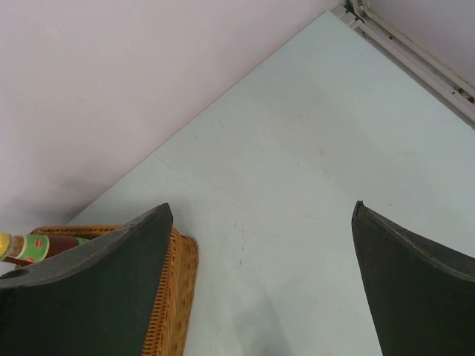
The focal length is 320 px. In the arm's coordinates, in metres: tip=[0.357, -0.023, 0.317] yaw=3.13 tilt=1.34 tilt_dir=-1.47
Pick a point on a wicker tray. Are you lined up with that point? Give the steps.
Wicker tray: at (177, 287)
Going straight down, the gripper lands at: (368, 280)
Gap right in the image: about -0.253 m
Gap up in the image: about -0.003 m
Image right, in the arm's axes = (cos(yaw), sin(yaw)) = (cos(3.13), sin(3.13)) = (-1.000, 0.012)
Image up, in the arm's axes = (-sin(yaw), cos(yaw)) = (-0.012, -1.000)
Move = gap right * image right + gap up * image up = -0.253 * (-1.000, 0.012) + (-0.003) * (-0.012, -1.000) = (0.253, 0.000) m
Goal = tip + move = (0.357, -0.023) + (0.253, 0.000) = (0.610, -0.023) m
Distance to move = sqrt(0.253^2 + 0.000^2) = 0.253 m
Lined up (within 0.02 m)? 0.253 >= 0.02, so no
